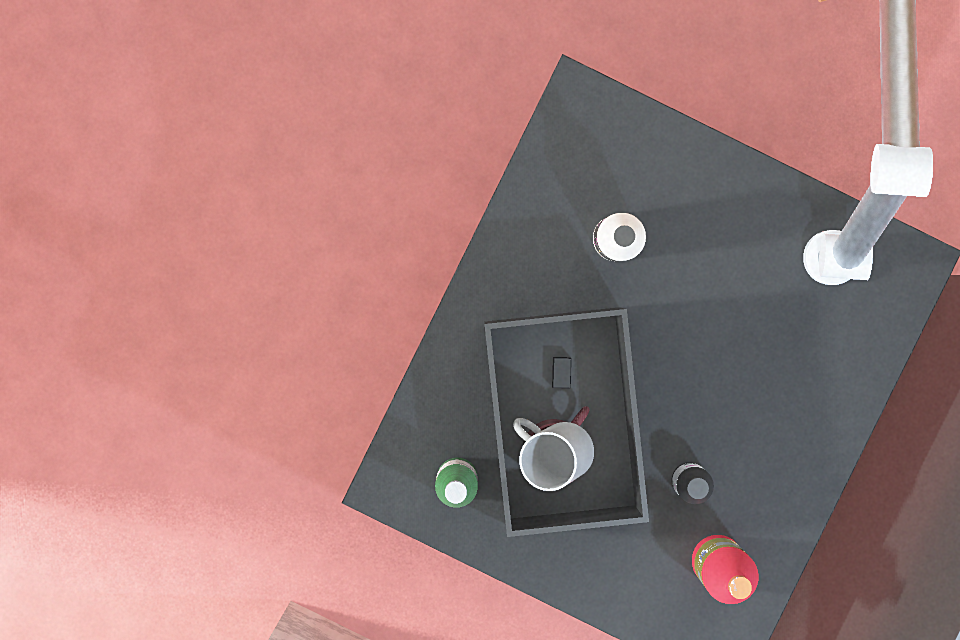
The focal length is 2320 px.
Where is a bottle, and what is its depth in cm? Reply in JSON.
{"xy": [692, 483], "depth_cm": 328.6}
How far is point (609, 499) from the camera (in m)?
3.421
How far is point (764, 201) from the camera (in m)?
3.415
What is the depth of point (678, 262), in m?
3.417
